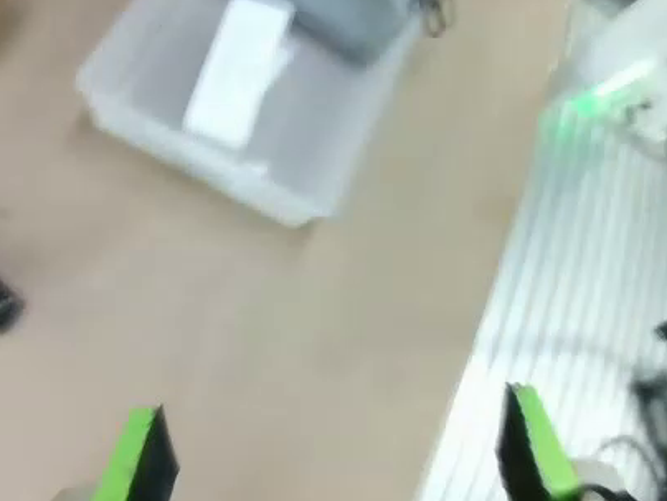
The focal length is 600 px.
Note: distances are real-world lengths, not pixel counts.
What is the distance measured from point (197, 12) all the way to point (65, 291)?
0.281 m

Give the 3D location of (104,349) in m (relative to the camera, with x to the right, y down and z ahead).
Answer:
(-0.171, 0.076, 0.425)

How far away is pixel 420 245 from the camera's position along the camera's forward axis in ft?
1.767

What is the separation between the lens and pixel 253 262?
483 millimetres

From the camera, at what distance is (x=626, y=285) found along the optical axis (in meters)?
0.796

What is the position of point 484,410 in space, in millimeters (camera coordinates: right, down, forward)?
(181, 190, 681)

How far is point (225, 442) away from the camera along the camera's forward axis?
439 millimetres

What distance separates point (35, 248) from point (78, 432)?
0.476 feet

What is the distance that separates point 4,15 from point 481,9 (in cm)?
50.9

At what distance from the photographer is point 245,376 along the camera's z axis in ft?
1.502

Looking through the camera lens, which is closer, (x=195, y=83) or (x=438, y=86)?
(x=195, y=83)

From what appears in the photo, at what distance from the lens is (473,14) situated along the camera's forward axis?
2.080 ft

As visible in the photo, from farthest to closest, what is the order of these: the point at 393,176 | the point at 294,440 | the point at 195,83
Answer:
the point at 393,176, the point at 195,83, the point at 294,440

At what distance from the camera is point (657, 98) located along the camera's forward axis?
2.757ft

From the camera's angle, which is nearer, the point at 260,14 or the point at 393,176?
the point at 260,14

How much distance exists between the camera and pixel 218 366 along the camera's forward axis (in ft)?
1.484

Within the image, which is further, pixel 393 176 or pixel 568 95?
pixel 568 95

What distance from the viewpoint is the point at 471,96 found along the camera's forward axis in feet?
1.974

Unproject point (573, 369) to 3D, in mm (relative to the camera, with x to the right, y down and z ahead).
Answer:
(315, 155, 733)

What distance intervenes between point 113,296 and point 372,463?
0.248 m

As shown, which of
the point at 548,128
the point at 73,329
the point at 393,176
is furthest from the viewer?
the point at 548,128

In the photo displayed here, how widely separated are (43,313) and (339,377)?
240 mm

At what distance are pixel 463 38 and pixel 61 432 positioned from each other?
54.7cm
